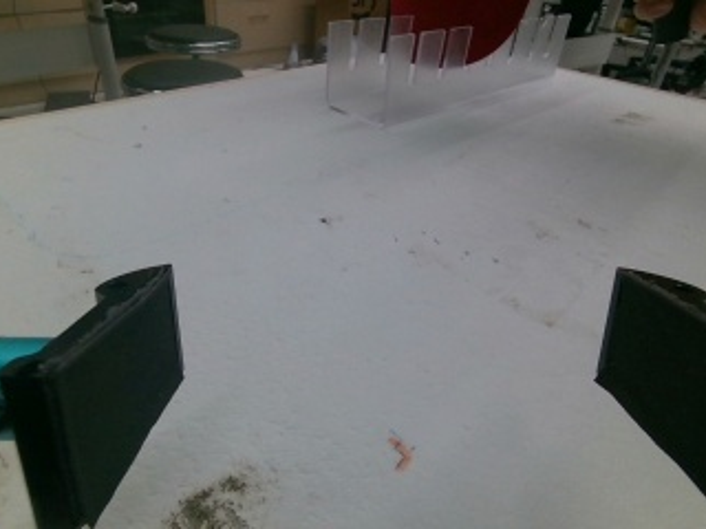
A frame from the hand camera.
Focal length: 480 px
What is the distance between the camera and point (433, 263) (millimetres)? Use a full sentence.

Point (433, 263) sits 231 millimeters from the camera.

What's the range from the camera to point (572, 42) (millimetres)? Use a full sentence.

Measured from the camera, point (572, 42) is 2385 millimeters away.

Of point (25, 104) and point (285, 499), which is a longer way from the camera? Use a full sentence.

Of point (25, 104) and point (285, 499), the more remote from the camera is point (25, 104).

What distance is point (243, 481) from the camera at (millimetres)? Use a full sentence.

From the viewpoint of this photo, point (243, 481) is 135 millimeters away.

What's the camera depth reading for point (581, 490) (millimetres)? Use a full sentence.

The z-distance from the camera to point (581, 490) is 141 millimeters.

